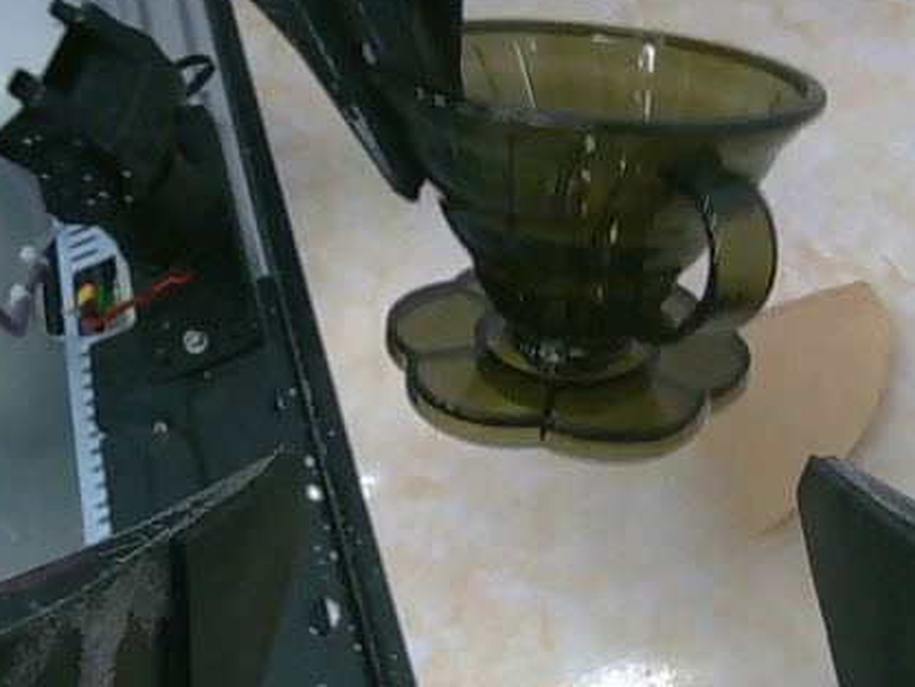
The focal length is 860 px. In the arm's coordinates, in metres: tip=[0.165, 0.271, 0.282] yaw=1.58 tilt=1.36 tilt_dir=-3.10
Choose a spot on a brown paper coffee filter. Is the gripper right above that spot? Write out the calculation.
Brown paper coffee filter: at (823, 347)
Spot straight below the gripper: (632, 683)
Error right in the picture ≈ 0.101 m
Error up in the picture ≈ 0.155 m
Picture right, in the arm's axes = (cos(yaw), sin(yaw)) = (cos(1.58), sin(1.58)) = (-0.009, 1.000)
Picture up, in the arm's axes = (-sin(yaw), cos(yaw)) = (-1.000, -0.009)
Move = error right · picture right + error up · picture up = 0.101 · (-0.009, 1.000) + 0.155 · (-1.000, -0.009) = (-0.156, 0.100) m
Target = tip + move = (0.165, 0.271) + (-0.156, 0.100) = (0.009, 0.371) m
Distance to move = √((-0.156)² + 0.100²) = 0.185 m
Lined up (within 0.02 m)? 0.185 ≥ 0.02, so no
